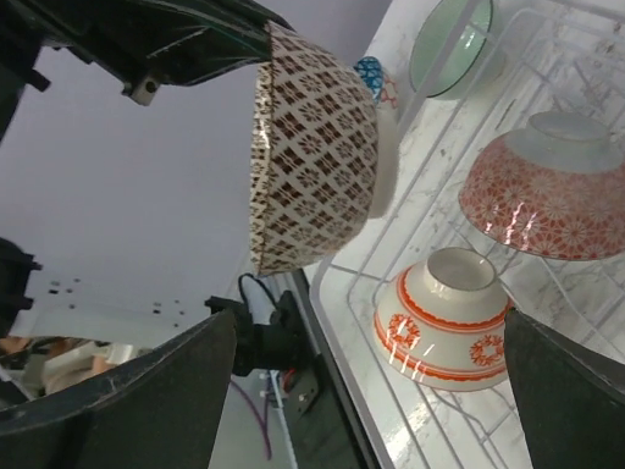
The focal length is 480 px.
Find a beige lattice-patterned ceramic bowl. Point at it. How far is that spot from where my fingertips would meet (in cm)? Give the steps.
Where the fingertips would meet: pixel (368, 323), depth ≈ 14.9 cm
Beige lattice-patterned ceramic bowl: pixel (313, 169), depth ≈ 17.5 cm
Forward = object depth − fingertip depth = 17.5 − 14.9 = 2.6 cm
Right of the fingertips ≈ -2.1 cm
Down from the fingertips ≈ -5.3 cm
Straight-line distance = √(forward² + right² + down²) = √(2.6² + (-2.1)² + (-5.3)²) = 6.3 cm
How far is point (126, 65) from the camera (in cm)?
25.1
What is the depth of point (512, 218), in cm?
27.5
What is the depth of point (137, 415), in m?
0.09
